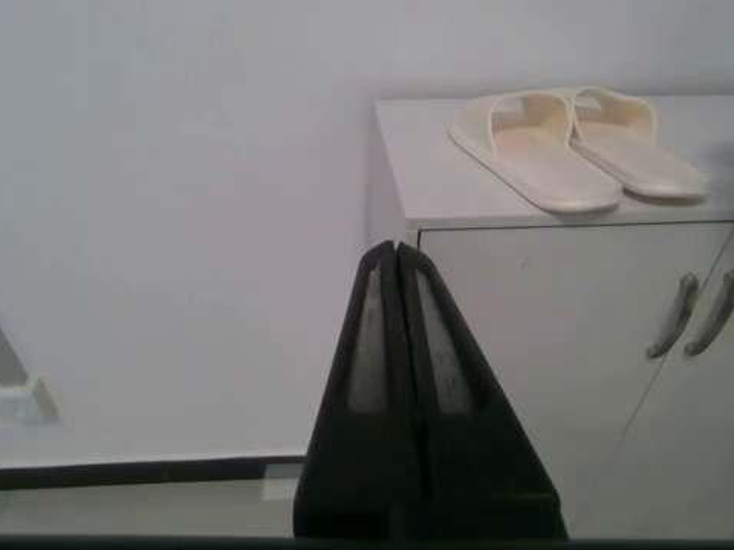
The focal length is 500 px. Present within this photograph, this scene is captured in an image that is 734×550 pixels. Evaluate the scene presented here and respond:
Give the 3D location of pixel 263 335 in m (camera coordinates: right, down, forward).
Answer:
(-0.145, 0.084, 0.683)

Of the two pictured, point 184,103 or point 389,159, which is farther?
point 184,103

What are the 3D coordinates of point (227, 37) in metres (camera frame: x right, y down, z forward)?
(-0.135, -0.229, 0.471)

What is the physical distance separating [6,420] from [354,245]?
608mm

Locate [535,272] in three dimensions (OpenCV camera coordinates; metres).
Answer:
(0.117, -0.001, 0.345)

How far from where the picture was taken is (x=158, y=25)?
458 mm

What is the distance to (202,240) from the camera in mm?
591

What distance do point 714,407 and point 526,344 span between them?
0.763 ft

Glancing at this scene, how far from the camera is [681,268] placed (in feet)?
1.187

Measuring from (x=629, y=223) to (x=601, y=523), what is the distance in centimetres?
43.3

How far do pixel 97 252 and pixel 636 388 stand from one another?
59.6 centimetres

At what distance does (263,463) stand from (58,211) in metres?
0.522

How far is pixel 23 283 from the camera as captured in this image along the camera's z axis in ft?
1.957

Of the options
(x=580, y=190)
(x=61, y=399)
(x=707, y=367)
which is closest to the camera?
(x=580, y=190)

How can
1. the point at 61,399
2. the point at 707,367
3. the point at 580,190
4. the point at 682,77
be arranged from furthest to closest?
the point at 61,399 > the point at 682,77 > the point at 707,367 > the point at 580,190

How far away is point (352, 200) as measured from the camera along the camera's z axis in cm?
58.0

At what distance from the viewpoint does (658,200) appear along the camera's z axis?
34.0 centimetres

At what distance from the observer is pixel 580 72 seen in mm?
533

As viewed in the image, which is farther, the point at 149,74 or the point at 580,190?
the point at 149,74

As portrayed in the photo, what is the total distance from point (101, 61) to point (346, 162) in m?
0.261

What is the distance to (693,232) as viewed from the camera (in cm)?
34.5

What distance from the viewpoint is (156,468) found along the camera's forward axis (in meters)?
0.817

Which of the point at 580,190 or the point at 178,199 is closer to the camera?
the point at 580,190
